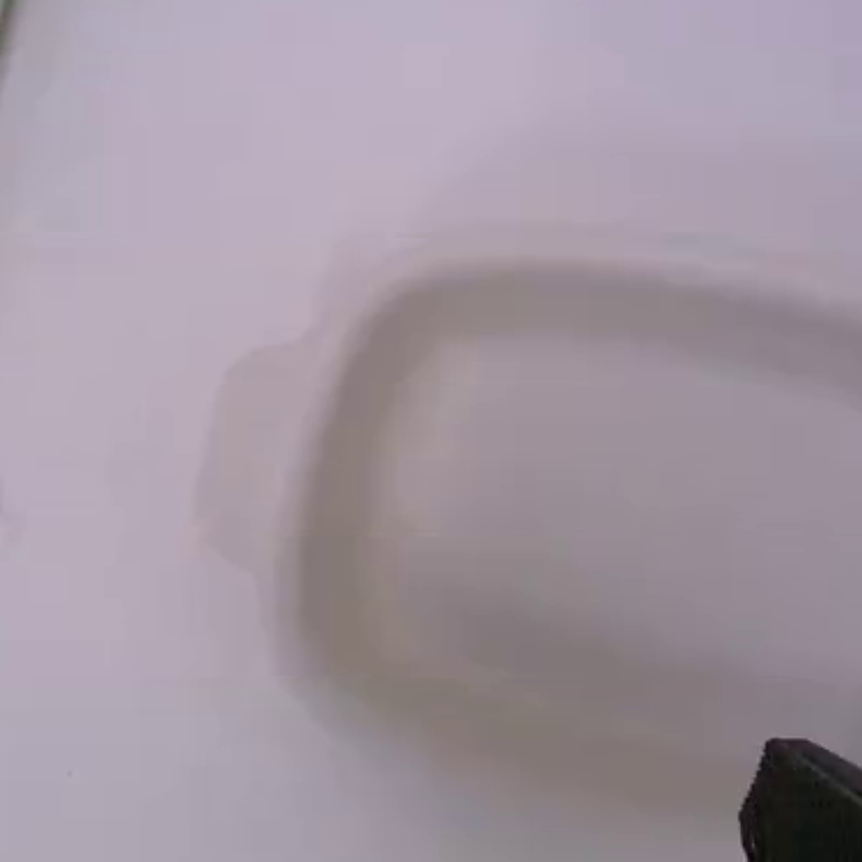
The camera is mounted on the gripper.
Determine whether the dish near (663,528) is positioned to the right of the gripper in the frame. Yes or no?
=> Yes
Depth to the dish near (663,528), please. A rough figure will do. Write numbers in words.
=> Two hundred sixty millimetres
